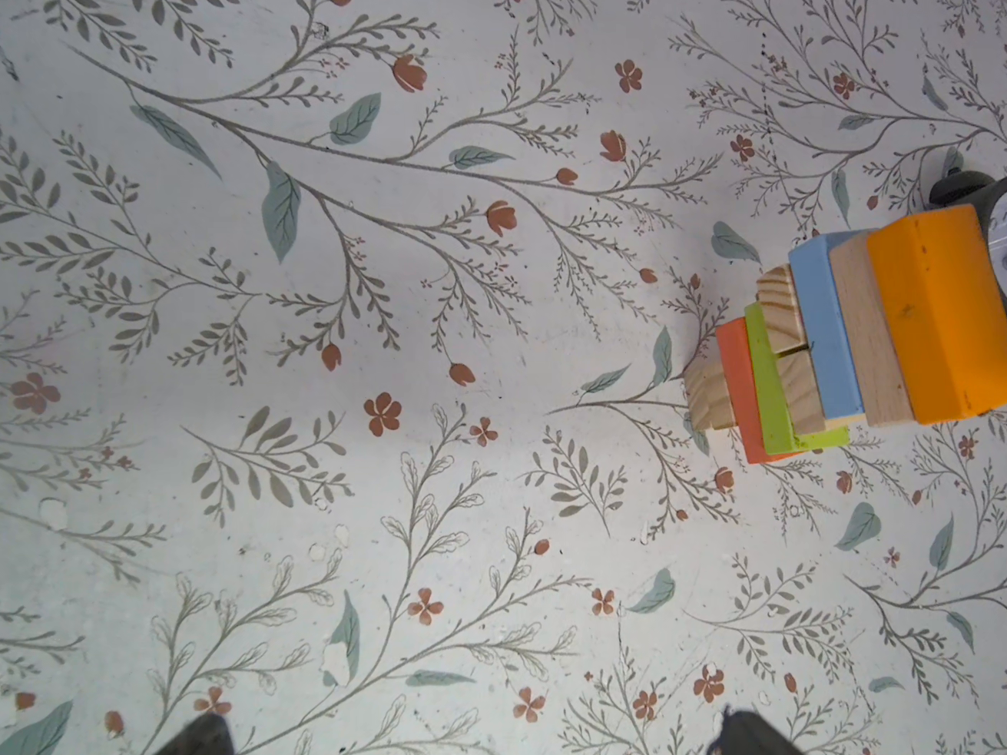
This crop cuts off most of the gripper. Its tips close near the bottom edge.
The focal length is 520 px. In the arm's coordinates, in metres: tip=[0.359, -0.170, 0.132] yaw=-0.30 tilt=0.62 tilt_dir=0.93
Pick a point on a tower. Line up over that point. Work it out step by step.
Tower: pixel (859, 344)
Spot straight below the gripper: (408, 614)
Gap right in the image ≈ 0.141 m
Gap up in the image ≈ 0.093 m
Image right, in the arm's axes = (cos(yaw), sin(yaw)) = (cos(-0.30), sin(-0.30)) = (0.955, -0.296)
Image up, in the arm's axes = (-sin(yaw), cos(yaw)) = (0.296, 0.955)
Move = gap right × image right + gap up × image up = 0.141 × (0.955, -0.296) + 0.093 × (0.296, 0.955) = (0.162, 0.047) m
Target = tip + move = (0.359, -0.170) + (0.162, 0.047) = (0.521, -0.123) m
Length of the move = √(0.162² + 0.047²) = 0.169 m
Lined up to begin with (within 0.02 m)? 0.169 ≥ 0.02, so no
